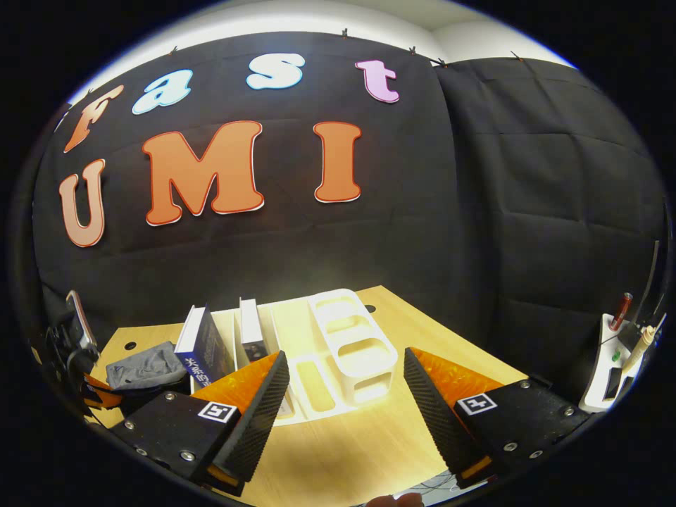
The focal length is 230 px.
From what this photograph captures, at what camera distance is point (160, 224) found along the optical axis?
19.96 inches

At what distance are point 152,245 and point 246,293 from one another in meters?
0.37

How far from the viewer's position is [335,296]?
0.47 meters

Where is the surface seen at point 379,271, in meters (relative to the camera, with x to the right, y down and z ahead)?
(0.169, 0.082, 0.894)

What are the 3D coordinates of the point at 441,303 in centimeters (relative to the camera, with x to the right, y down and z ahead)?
(54.2, 29.2, 106.8)

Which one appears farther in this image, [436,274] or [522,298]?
[436,274]

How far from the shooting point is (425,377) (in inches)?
3.71

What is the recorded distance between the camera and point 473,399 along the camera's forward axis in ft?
0.20

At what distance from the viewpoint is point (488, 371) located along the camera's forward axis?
14.37 inches

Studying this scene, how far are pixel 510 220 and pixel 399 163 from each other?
51.8cm

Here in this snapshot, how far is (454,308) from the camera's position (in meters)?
1.03

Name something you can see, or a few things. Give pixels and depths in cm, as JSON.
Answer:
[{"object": "bookshelf", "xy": [353, 338], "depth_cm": 37.3}]

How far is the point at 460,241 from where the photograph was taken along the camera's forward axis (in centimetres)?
95.8

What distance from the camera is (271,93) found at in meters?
0.49

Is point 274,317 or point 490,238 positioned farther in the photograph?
point 490,238

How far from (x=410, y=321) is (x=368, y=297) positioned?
221 millimetres

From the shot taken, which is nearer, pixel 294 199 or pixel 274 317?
pixel 274 317

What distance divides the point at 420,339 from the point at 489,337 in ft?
2.04
